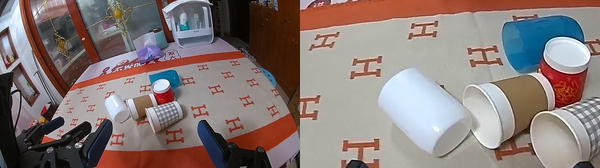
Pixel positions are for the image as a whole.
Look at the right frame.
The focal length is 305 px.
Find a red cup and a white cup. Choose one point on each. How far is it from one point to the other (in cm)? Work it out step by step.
Red cup: at (564, 74), depth: about 32.1 cm
White cup: at (424, 118), depth: about 30.1 cm
Offset in the image plane: about 15.5 cm
Depth offset = 32.1 - 30.1 = 2.0 cm
Total distance = sqrt(offset in the image plane^2 + depth offset^2) = sqrt(15.5^2 + 2.0^2) = 15.6 cm
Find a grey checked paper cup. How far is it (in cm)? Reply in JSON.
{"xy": [576, 133], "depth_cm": 26.5}
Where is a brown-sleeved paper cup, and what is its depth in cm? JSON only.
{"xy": [510, 108], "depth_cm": 29.6}
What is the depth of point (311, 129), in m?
0.346
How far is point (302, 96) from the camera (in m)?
0.384
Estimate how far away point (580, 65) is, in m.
0.315
